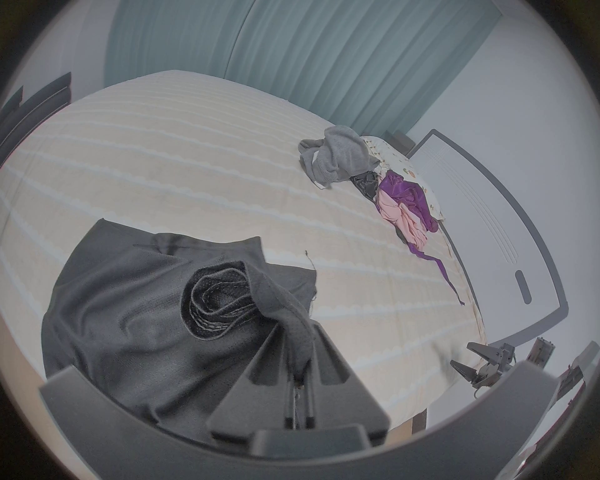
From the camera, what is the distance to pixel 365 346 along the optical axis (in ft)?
0.658

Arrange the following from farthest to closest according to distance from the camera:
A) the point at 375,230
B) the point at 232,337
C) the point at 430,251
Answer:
the point at 430,251
the point at 375,230
the point at 232,337

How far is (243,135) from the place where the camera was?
0.361m

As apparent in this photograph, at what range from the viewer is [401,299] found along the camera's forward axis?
0.290 meters

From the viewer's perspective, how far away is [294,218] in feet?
0.909

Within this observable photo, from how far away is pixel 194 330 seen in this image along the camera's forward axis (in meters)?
0.114

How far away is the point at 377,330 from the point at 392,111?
1745mm

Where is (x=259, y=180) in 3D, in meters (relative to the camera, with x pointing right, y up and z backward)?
(-0.075, 0.112, -0.291)

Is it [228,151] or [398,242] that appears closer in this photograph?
[228,151]

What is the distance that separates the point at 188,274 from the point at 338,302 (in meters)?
0.195

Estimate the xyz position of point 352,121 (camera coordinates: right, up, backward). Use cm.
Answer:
(47.9, 107.5, -122.2)

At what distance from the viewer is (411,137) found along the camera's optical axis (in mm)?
1170

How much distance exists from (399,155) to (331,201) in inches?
38.57

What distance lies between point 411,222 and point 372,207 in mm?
128

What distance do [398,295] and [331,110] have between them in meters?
1.509

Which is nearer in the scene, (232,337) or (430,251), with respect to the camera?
(232,337)

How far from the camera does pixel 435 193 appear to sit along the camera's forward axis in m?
0.851

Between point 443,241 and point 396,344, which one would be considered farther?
point 443,241

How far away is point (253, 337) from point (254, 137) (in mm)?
442

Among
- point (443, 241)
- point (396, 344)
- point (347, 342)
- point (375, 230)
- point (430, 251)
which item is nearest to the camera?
point (347, 342)

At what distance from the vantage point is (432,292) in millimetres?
369

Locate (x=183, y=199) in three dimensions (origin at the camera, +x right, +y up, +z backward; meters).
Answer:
(-0.166, 0.058, -0.199)

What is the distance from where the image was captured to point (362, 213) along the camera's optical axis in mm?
398
